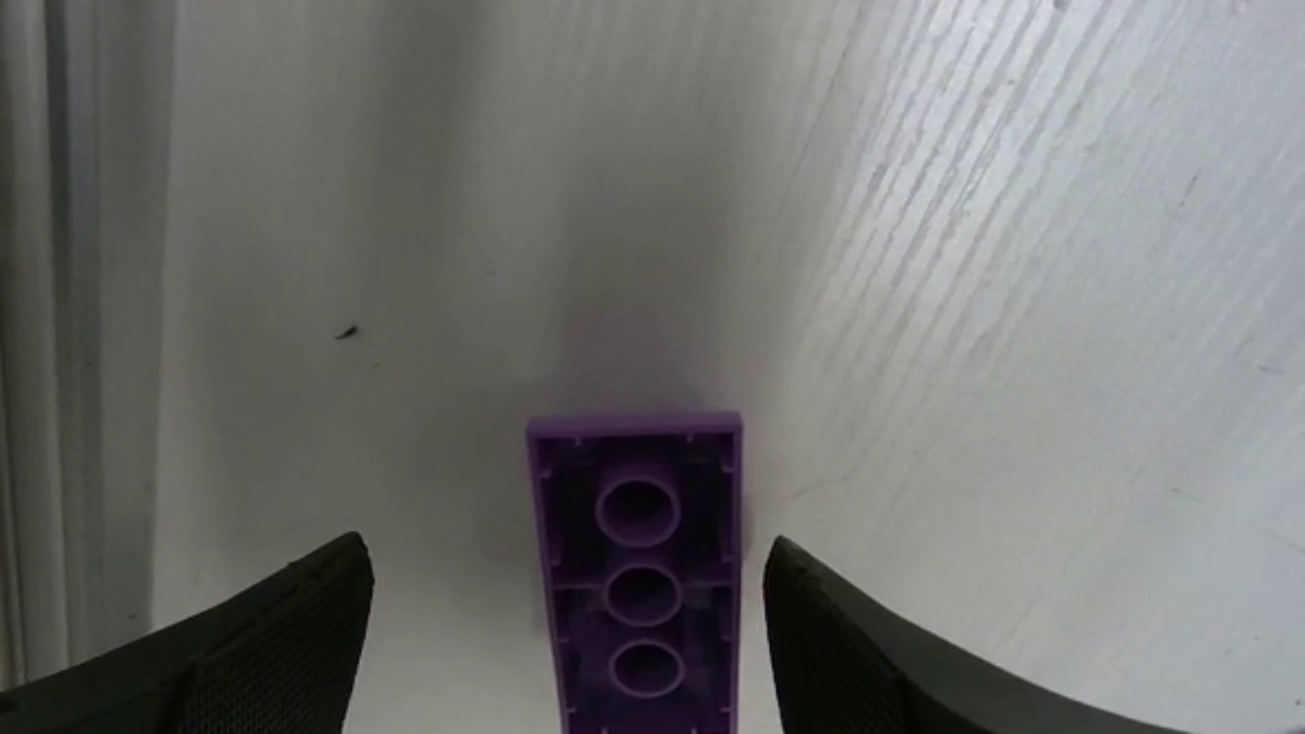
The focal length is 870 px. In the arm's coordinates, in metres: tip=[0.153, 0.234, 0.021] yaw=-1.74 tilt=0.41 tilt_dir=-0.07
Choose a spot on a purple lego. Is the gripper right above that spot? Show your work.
Purple lego: pixel (635, 490)
Spot straight below the gripper: (563, 554)
Offset right in the picture: about 0.013 m
Offset up in the picture: about 0.015 m
Picture right, in the arm's axes = (cos(yaw), sin(yaw)) = (cos(-1.74), sin(-1.74)) = (-0.168, -0.986)
Picture up, in the arm's axes = (-sin(yaw), cos(yaw)) = (0.986, -0.168)
Move = offset right * picture right + offset up * picture up = 0.013 * (-0.168, -0.986) + 0.015 * (0.986, -0.168) = (0.013, -0.015) m
Target = tip + move = (0.153, 0.234) + (0.013, -0.015) = (0.166, 0.219) m
Distance to move = sqrt(0.013^2 + (-0.015)^2) = 0.01985 m
Lined up (within 0.02 m)? 0.01985 < 0.02, so yes
